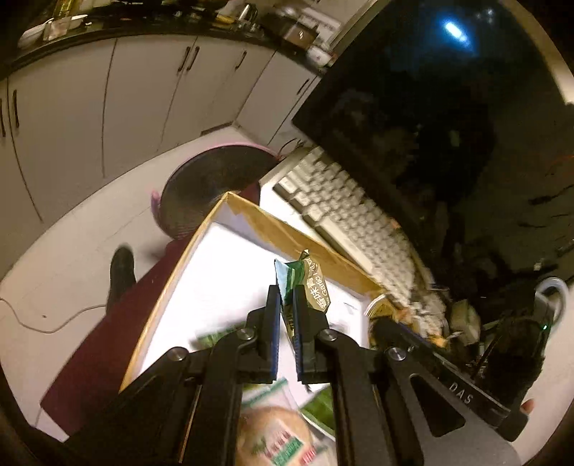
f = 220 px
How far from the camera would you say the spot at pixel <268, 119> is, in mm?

1423 millimeters

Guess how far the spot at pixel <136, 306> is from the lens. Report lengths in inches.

5 inches

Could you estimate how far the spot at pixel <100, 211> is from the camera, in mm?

747 millimeters

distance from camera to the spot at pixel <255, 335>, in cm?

8 centimeters

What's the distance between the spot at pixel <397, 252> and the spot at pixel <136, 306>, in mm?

367 millimeters

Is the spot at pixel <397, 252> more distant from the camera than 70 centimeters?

no

